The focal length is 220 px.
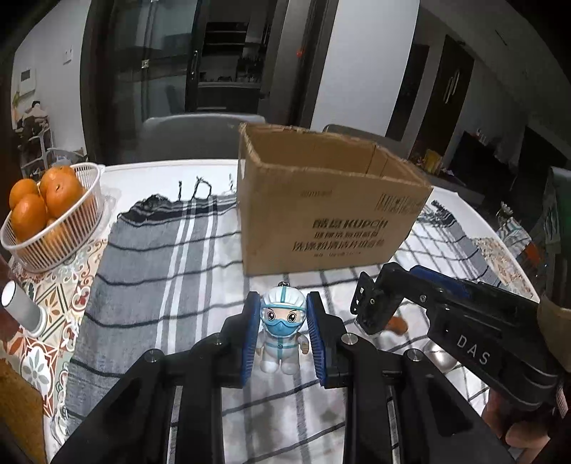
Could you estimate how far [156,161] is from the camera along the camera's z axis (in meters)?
0.490

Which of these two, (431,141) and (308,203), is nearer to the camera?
(308,203)

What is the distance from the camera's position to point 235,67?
248.7cm

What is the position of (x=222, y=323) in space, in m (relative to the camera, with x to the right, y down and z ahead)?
(-0.065, 0.088, 0.222)

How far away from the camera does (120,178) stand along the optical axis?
40.5 centimetres

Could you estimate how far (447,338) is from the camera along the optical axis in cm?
7.5

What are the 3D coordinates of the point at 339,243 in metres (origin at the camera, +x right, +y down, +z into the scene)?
(0.069, 0.001, 0.262)

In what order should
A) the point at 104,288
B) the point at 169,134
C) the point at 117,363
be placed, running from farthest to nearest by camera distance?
the point at 169,134 → the point at 104,288 → the point at 117,363

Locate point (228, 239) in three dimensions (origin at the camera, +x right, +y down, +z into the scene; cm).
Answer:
(-8.0, -0.5, 31.6)

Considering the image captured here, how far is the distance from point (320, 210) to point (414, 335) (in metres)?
0.214

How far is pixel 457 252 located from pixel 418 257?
0.555 feet

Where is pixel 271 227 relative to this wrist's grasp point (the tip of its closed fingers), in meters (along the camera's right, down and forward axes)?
(-0.011, -0.050, 0.089)

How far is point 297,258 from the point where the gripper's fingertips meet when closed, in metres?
0.138

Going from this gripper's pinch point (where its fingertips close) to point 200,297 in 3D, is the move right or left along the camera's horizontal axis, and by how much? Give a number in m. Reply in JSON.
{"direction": "left", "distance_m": 0.096}

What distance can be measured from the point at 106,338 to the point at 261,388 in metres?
0.182

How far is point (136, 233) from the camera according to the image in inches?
11.41

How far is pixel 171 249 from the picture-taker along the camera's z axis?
0.283 metres

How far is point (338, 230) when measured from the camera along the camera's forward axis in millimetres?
244

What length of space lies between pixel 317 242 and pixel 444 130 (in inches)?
125.84

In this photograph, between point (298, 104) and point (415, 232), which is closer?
point (415, 232)

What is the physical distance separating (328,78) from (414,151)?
191.6 cm

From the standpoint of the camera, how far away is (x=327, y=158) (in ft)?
1.087

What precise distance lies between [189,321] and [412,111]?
10.491ft

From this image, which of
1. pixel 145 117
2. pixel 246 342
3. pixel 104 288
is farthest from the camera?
pixel 145 117

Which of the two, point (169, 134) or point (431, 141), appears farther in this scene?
point (431, 141)

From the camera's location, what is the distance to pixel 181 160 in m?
0.496

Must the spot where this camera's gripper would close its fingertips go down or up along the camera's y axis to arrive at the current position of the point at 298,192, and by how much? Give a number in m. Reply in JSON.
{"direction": "up", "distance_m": 0.080}
